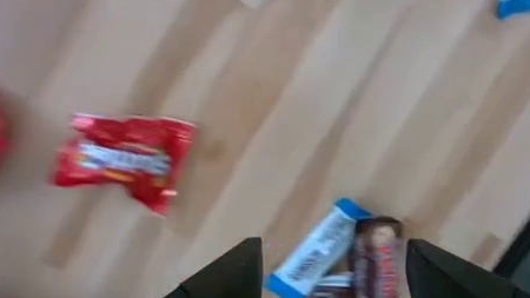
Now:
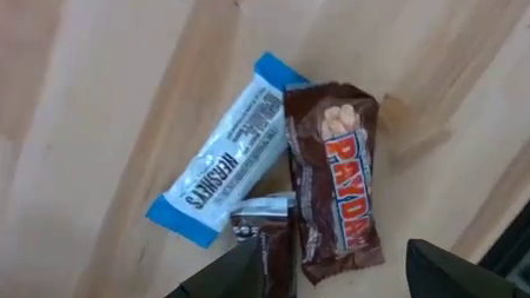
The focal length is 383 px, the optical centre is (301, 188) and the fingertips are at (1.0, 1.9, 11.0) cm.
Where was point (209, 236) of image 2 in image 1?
out of view
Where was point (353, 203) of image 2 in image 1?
[388, 279]
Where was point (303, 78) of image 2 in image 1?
[366, 212]
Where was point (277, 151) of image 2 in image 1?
[346, 249]
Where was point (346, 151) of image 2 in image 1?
[388, 251]
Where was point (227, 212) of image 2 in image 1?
[312, 283]
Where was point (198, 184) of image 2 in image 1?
[296, 266]
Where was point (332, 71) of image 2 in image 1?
[379, 206]
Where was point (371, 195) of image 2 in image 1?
[398, 275]
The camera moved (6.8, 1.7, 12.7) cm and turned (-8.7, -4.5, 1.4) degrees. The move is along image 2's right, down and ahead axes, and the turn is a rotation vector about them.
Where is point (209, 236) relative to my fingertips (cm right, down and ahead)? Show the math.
In image 1: out of view, so can't triangulate
Depth by eye ≈ 18.3 cm
Right of the camera = (x - centre x) · depth / focal length = (209 - 301) · 18.3 / 383 = -4.4 cm
Down from the camera = (y - centre y) · depth / focal length = (236 - 188) · 18.3 / 383 = 2.3 cm
From the fingertips = (right, down, depth) - fingertips = (-4.4, 2.3, 18.3) - (1.0, 1.9, 11.0) = (-5.4, 0.4, 7.3) cm
Between the fingers? no
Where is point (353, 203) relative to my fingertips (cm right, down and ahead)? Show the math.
In image 1: (388, 279)
Lens distortion: small
Corrected for the turn = (388, 279) rotated by (8.7, 4.5, -1.4) degrees = (419, 218)
Shift in x = 419 - 353 = 66 px
Pixels from centre = 419 - 301 = 118 px
Depth = (focal length · move right - pixels from centre · move ahead) / shift = (383 · 6.8 - 118 · 12.7) / 66 = (2604.4 - 1498.6) / 66 = 1105.8 / 66 = 16.8 cm
Right of the camera = (x - centre x) · depth / focal length = (353 - 301) · 16.8 / 383 = 2.3 cm
Down from the camera = (y - centre y) · depth / focal length = (203 - 188) · 16.8 / 383 = 0.7 cm
From the fingertips = (right, down, depth) - fingertips = (2.3, 0.7, 16.8) - (1.0, 1.9, 11.0) = (1.3, -1.2, 5.8) cm
Between the fingers? no
